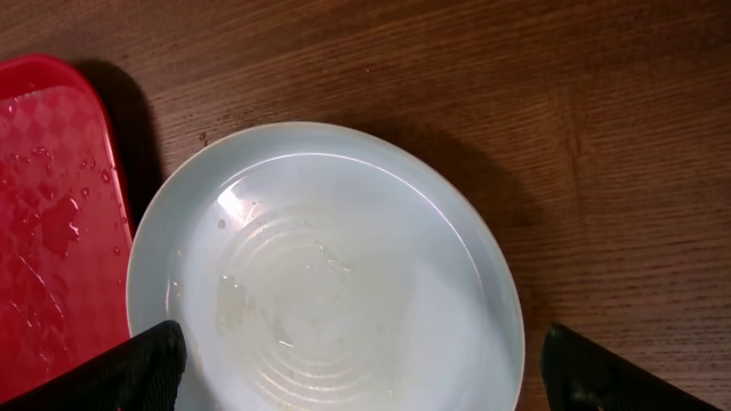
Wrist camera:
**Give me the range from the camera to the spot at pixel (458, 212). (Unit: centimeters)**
14.6

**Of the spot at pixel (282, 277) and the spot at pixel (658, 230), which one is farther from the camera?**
spot at pixel (282, 277)

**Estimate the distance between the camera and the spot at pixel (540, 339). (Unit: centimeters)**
16.5

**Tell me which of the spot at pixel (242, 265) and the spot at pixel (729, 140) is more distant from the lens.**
spot at pixel (242, 265)

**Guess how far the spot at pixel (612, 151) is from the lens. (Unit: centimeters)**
15.0

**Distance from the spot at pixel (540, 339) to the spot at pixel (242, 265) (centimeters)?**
14.6

